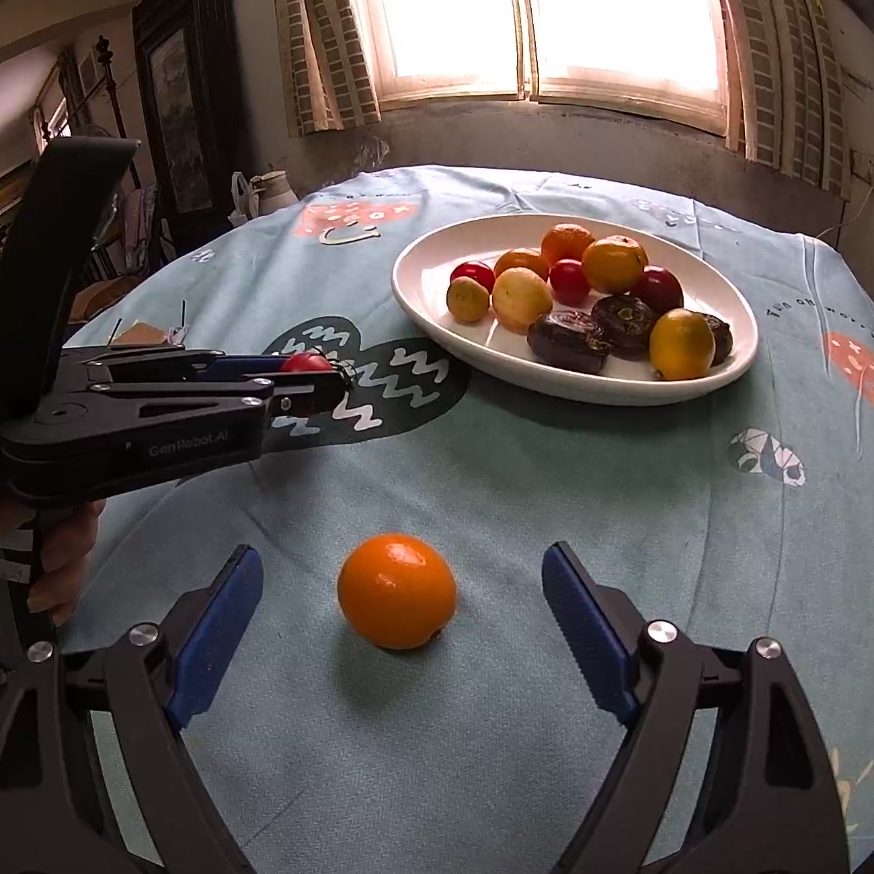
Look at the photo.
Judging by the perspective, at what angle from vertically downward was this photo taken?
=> 45°
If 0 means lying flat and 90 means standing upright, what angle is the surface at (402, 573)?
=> 18°
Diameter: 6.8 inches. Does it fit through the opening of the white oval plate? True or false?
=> true
